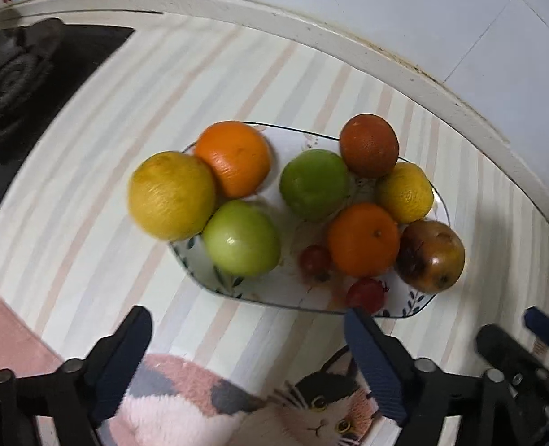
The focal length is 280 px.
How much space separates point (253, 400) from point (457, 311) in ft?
0.789

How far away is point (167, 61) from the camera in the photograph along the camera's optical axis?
0.958ft

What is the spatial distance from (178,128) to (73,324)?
0.227 meters

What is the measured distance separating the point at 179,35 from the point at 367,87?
27.0 centimetres

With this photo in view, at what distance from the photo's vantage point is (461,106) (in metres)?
0.292

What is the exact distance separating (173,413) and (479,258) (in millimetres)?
382

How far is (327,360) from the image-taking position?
0.734 feet

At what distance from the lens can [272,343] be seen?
0.729 feet

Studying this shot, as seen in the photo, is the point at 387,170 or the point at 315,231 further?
the point at 315,231

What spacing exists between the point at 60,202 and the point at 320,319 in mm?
288

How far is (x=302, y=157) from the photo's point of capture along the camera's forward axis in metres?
0.214

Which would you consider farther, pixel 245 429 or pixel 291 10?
pixel 291 10

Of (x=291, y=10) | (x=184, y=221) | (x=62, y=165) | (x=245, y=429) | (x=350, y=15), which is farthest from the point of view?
(x=291, y=10)

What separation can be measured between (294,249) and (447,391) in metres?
0.188

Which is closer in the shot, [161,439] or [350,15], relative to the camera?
[161,439]

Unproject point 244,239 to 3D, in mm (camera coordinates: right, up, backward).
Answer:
(-20, -11, -186)

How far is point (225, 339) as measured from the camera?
0.714 ft

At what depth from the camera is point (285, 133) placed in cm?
25.2

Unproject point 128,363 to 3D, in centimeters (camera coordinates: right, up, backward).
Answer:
(-4.9, -4.8, -7.5)

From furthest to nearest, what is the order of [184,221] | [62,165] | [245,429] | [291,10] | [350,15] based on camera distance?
[291,10], [350,15], [62,165], [245,429], [184,221]

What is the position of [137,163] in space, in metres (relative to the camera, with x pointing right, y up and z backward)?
(-0.136, 0.061, -0.250)

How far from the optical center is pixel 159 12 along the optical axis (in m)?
0.323

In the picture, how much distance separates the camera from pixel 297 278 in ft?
0.756
